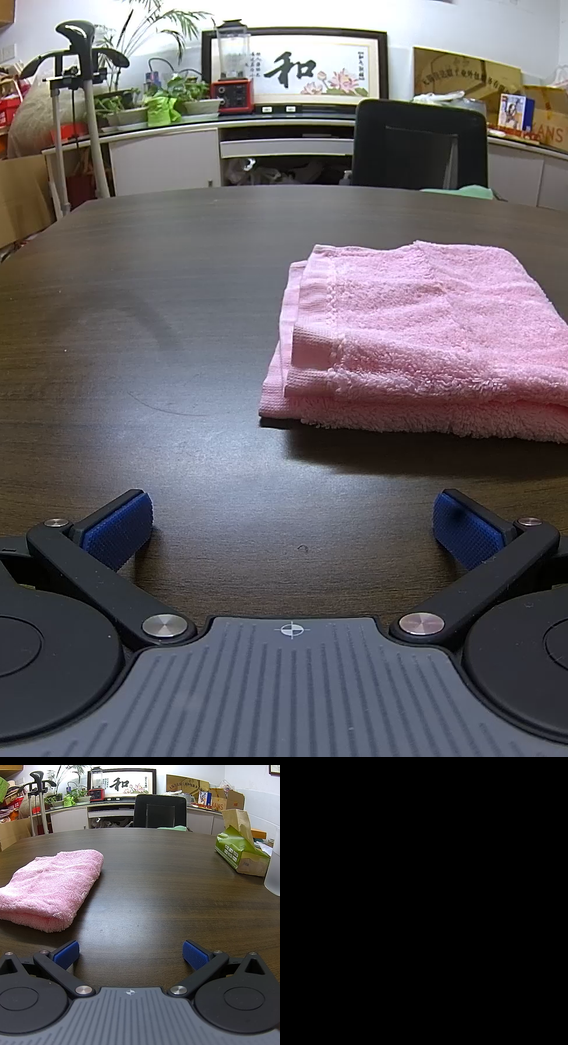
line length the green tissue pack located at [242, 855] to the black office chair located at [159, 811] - 109.0 cm
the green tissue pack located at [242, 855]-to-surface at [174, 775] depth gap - 118.0 cm
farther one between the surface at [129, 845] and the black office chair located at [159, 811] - The black office chair located at [159, 811]
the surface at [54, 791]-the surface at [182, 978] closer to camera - The surface at [182, 978]
